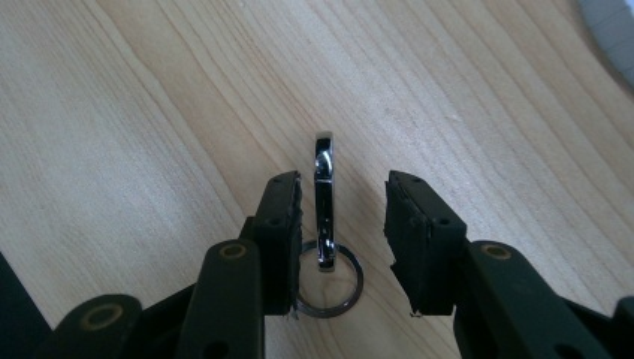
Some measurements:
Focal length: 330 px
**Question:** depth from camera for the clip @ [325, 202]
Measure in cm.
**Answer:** approx. 11.8 cm

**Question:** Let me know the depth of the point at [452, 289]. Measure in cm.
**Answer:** approx. 7.5 cm

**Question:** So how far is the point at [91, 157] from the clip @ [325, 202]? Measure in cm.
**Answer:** approx. 9.4 cm

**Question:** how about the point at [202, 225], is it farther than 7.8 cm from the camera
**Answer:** yes

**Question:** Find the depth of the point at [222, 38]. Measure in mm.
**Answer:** approx. 127 mm

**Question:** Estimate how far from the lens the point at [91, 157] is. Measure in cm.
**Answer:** approx. 12.7 cm

